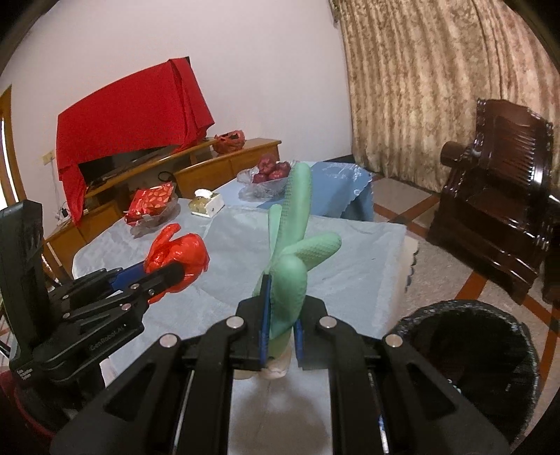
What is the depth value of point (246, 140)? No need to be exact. Roughly 179 cm
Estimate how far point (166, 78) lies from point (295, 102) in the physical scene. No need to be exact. Roughly 126 cm
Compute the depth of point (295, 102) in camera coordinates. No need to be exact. Roughly 186 cm
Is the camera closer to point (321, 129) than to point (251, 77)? No
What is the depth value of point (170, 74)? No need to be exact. Roughly 102 cm
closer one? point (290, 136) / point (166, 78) Point (166, 78)
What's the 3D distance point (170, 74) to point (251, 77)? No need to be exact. Roughly 78 cm
